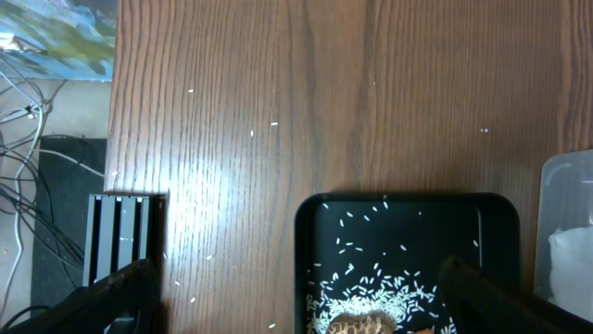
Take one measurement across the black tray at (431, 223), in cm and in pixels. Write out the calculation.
Real span ≈ 18.9 cm
Edge pixels: (295, 263), (519, 263)
Span in pixels = 519 - 295 = 224 px
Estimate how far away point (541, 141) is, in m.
0.289
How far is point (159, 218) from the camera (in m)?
0.299
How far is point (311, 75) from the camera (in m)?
0.299
